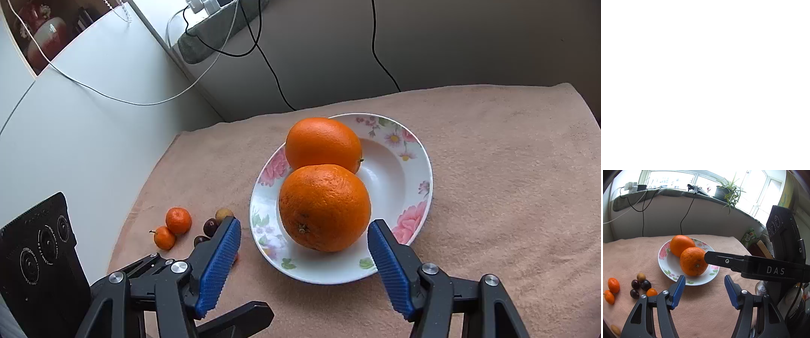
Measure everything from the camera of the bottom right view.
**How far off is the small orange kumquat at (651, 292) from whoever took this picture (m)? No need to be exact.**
0.13 m

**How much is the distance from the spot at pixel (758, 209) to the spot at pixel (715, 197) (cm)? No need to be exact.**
180 cm

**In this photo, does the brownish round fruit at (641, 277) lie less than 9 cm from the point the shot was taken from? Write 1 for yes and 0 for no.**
0

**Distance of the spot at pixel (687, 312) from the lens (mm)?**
139 mm

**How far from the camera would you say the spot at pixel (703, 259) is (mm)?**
180 mm

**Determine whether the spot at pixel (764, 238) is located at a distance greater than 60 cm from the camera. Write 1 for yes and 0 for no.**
1

